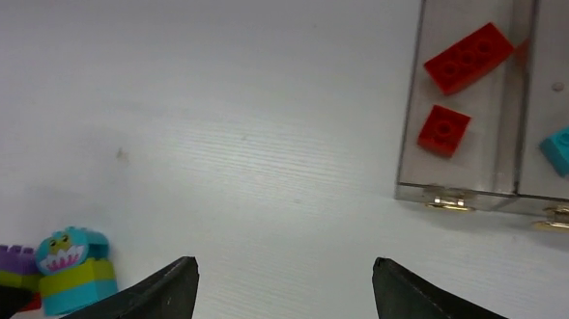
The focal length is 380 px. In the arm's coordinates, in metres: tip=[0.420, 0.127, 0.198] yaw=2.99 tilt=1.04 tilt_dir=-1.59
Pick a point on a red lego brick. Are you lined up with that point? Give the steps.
Red lego brick: pixel (476, 54)
Where the gripper would land if lowered straight down: (338, 271)
Error right in the image ~ 0.121 m
Error up in the image ~ 0.173 m
Image right, in the arm's axes = (cos(yaw), sin(yaw)) = (cos(2.99), sin(2.99)) = (-0.989, 0.151)
Image up, in the arm's axes = (-sin(yaw), cos(yaw)) = (-0.151, -0.989)
Move = error right * image right + error up * image up = 0.121 * (-0.989, 0.151) + 0.173 * (-0.151, -0.989) = (-0.146, -0.153) m
Goal = tip + move = (0.420, 0.127) + (-0.146, -0.153) = (0.274, -0.026) m
Distance to move = sqrt((-0.146)**2 + (-0.153)**2) = 0.211 m
Lined up (within 0.02 m)? 0.211 >= 0.02, so no
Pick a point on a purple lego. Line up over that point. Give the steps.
Purple lego: pixel (14, 259)
Where the gripper would land if lowered straight down: (338, 271)
Error right in the image ~ -0.318 m
Error up in the image ~ 0.014 m
Image right, in the arm's axes = (cos(yaw), sin(yaw)) = (cos(2.99), sin(2.99)) = (-0.989, 0.151)
Image up, in the arm's axes = (-sin(yaw), cos(yaw)) = (-0.151, -0.989)
Move = error right * image right + error up * image up = -0.318 * (-0.989, 0.151) + 0.014 * (-0.151, -0.989) = (0.312, -0.062) m
Goal = tip + move = (0.420, 0.127) + (0.312, -0.062) = (0.732, 0.065) m
Distance to move = sqrt(0.312**2 + (-0.062)**2) = 0.318 m
Already lined up (within 0.02 m)? 0.318 >= 0.02, so no
